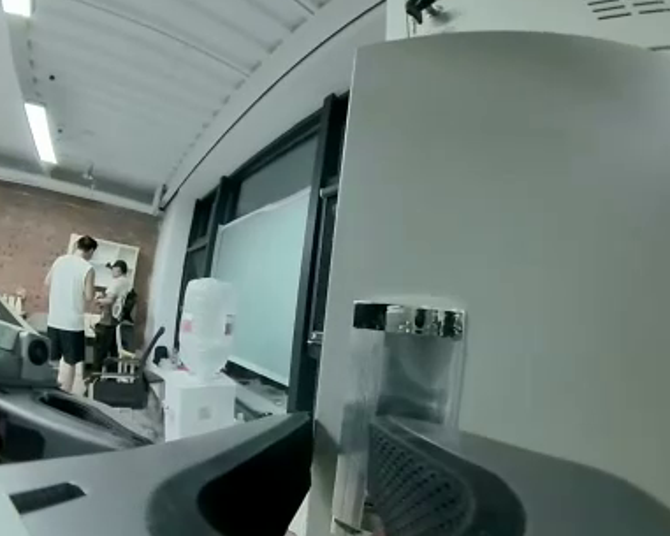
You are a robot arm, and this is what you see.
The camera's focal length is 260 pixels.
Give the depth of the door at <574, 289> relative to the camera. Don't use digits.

Eight centimetres

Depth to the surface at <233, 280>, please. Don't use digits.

Two hundred twenty-nine centimetres

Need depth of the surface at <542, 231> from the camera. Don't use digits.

Nine centimetres

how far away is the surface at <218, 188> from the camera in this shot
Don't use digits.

Two hundred eighty-five centimetres

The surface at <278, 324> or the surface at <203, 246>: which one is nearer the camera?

The surface at <278, 324>

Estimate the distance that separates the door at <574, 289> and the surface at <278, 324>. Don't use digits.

One hundred sixty-five centimetres

